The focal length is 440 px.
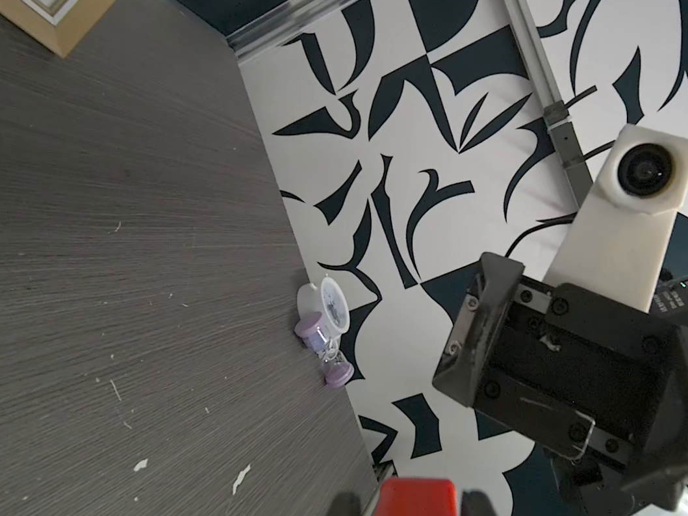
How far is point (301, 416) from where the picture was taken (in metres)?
0.563

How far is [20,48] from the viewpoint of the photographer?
39.9 centimetres

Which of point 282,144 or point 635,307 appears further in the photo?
point 282,144

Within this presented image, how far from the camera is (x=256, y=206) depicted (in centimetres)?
64.8

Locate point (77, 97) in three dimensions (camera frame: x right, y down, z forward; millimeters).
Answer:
(-233, -132, 432)

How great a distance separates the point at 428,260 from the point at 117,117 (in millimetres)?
455

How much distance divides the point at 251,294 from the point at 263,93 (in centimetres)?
40.5

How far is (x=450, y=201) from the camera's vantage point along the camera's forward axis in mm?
696

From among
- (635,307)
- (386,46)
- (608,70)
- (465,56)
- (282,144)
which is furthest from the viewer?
(282,144)

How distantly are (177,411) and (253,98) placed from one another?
1.892 ft

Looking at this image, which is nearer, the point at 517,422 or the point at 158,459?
the point at 517,422

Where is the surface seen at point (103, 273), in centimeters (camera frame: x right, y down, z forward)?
(-19.2, 1.3, 38.8)

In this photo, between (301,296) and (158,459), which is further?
(301,296)

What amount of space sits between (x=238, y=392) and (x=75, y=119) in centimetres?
27.9

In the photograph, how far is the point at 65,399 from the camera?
0.325 m

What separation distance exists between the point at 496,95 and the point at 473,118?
1.89 inches

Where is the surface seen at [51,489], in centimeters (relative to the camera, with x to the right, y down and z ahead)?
(-18.0, 13.6, 29.9)

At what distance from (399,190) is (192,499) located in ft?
1.660

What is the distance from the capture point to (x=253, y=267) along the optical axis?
58.7cm

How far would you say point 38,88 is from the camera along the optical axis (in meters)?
0.400

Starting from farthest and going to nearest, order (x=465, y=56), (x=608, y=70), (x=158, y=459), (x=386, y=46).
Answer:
(x=386, y=46) > (x=465, y=56) > (x=608, y=70) > (x=158, y=459)

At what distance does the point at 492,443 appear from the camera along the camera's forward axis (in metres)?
0.681

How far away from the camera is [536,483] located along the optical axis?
65.7 centimetres
